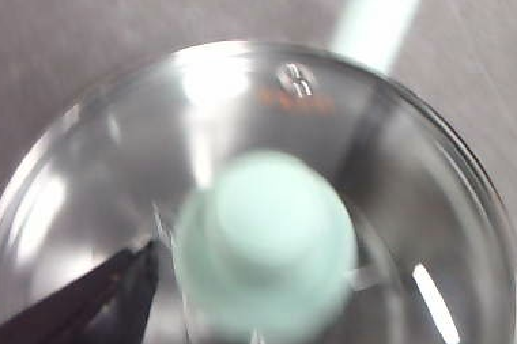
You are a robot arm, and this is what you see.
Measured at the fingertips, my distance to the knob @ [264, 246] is 0.04 m.
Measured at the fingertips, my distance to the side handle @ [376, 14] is 0.17 m.
